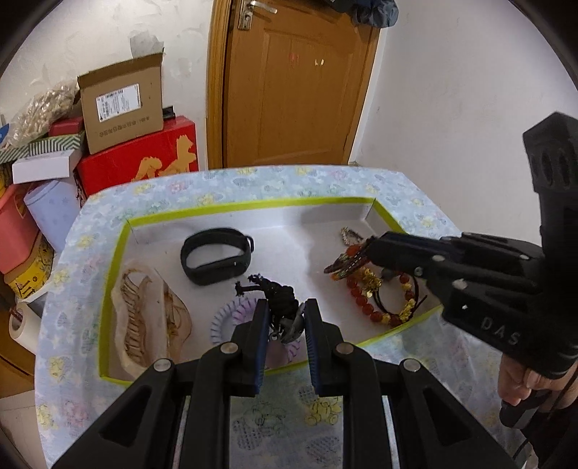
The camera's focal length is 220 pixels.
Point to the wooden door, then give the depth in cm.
(293, 83), 76.4 cm
